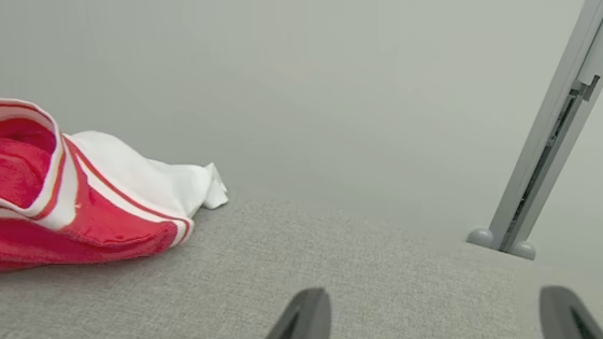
Of the point at (42, 81) and the point at (59, 138), the one nearer the lens is the point at (59, 138).
The point at (255, 228) and the point at (146, 237) sit about 3.6 in from each other.
From the camera's viewpoint, the closer of the point at (67, 73) and the point at (146, 237) is the point at (146, 237).
Measured in 3D, the distance from the point at (526, 95) to the point at (42, 81) is 25.1 in.
